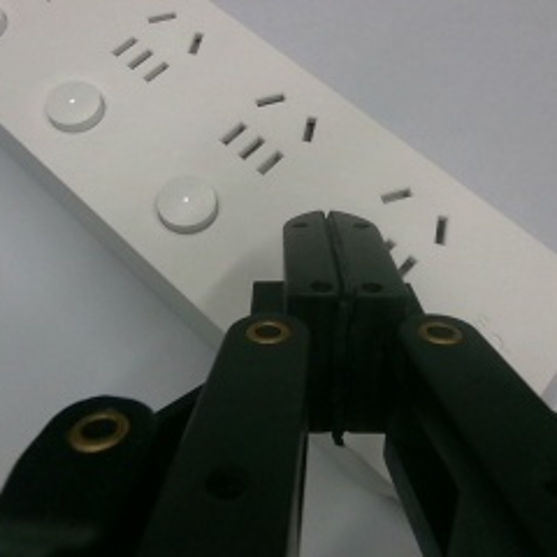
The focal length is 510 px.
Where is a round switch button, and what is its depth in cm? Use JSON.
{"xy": [75, 105], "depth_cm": 13.0}
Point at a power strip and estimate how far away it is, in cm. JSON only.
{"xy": [189, 140], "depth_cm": 13.0}
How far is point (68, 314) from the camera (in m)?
0.143
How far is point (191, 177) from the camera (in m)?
0.125
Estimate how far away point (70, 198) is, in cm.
13.3
